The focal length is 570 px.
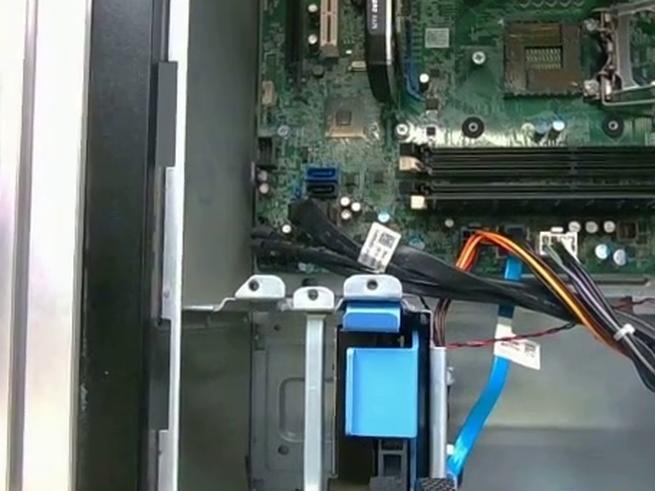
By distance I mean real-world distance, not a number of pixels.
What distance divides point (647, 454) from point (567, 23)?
0.24m

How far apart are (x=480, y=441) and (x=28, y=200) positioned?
1.019 ft

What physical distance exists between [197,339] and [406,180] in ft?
0.43

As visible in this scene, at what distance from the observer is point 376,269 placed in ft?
0.81

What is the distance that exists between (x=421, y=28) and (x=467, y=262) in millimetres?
144

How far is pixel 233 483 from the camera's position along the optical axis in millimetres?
283

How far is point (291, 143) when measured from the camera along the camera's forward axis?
1.070 ft

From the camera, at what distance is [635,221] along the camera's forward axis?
290mm

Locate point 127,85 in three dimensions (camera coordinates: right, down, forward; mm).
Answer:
(-57, -45, 171)

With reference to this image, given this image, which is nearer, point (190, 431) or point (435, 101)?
point (190, 431)

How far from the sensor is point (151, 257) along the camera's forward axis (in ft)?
0.55

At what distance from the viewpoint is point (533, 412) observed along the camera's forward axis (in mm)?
307

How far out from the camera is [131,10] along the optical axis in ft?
0.57

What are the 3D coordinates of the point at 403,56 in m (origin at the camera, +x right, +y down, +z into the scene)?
(0.039, -0.095, 0.294)

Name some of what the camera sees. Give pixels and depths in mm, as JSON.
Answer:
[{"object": "grey drive cage", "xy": [281, 409], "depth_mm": 325}, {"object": "disk", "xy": [382, 386], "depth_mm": 166}]

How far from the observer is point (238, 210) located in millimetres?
287

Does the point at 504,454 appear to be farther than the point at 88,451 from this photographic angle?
Yes

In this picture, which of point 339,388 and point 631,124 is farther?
point 631,124
